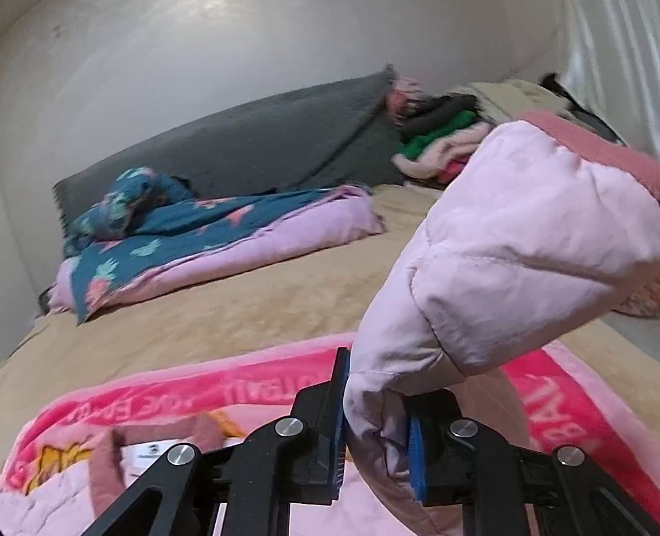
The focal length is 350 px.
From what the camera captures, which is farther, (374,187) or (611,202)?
(374,187)

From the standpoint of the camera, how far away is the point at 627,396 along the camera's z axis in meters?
0.301

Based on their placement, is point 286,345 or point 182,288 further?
point 182,288

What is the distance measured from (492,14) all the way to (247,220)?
6.785 feet

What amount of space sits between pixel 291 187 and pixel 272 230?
70.3 cm

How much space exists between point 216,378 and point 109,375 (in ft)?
1.269

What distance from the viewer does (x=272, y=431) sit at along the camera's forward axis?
75mm

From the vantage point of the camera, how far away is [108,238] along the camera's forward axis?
127.1cm

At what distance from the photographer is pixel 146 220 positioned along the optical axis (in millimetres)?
1330

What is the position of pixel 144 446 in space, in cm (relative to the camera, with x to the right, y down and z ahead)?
(-28.1, 25.5, 41.6)

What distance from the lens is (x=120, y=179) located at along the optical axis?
1422mm

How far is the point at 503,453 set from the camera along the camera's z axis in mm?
61

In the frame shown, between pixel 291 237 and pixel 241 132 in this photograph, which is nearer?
pixel 291 237

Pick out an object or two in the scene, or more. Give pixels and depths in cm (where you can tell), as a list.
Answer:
- rose cuff (641,172)
- blanket (239,390): 53.1 cm

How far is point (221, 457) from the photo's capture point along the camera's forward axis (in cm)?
7.2

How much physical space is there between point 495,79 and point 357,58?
0.893m

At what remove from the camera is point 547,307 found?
0.210 feet

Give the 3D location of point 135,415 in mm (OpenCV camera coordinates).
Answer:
(-356, 257, 519)
